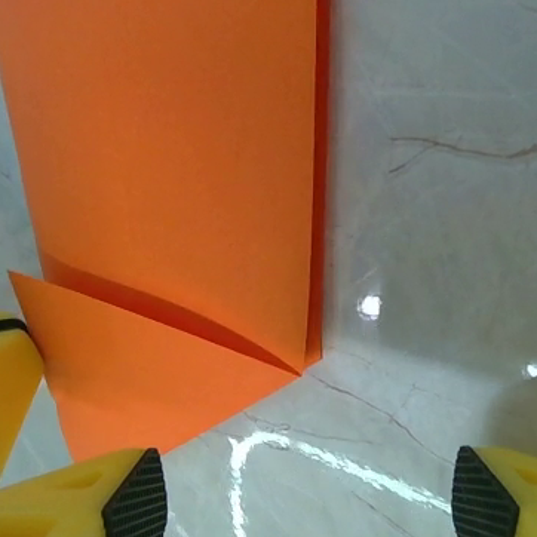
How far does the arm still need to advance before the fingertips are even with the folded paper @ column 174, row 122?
about 1.8 inches
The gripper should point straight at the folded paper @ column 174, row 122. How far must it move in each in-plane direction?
1.0 inches left, 1.8 inches up
